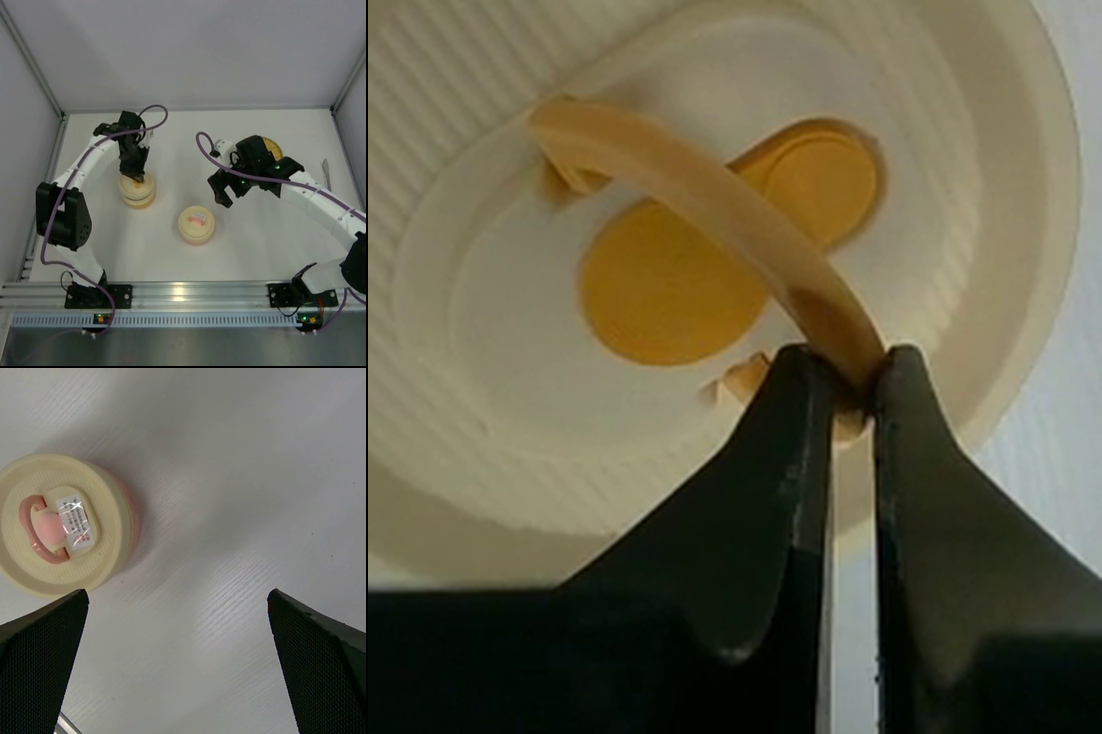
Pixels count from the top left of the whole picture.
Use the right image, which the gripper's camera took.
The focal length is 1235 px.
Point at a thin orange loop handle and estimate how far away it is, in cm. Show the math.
Pixel: (715, 190)
Opposite edges: (545, 104), (883, 342)
Size in pixels = sqrt((883 - 545)^2 + (342 - 104)^2) = 413 px
Real size: about 4.9 cm
Depth = focal length * real size / size in pixels = 1235 * 4.9 / 413 = 14.7 cm
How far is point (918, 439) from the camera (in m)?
0.11
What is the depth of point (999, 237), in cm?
17.7
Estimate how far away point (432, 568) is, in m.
0.17
